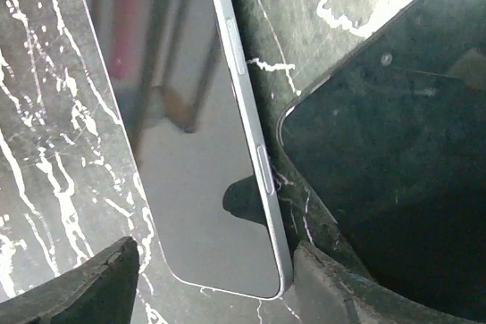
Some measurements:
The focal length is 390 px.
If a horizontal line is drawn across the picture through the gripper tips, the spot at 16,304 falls below it.
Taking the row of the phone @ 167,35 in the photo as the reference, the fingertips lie below it.
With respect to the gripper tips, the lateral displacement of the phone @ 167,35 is 1.7 cm left.
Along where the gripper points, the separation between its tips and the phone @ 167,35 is 5.9 cm.
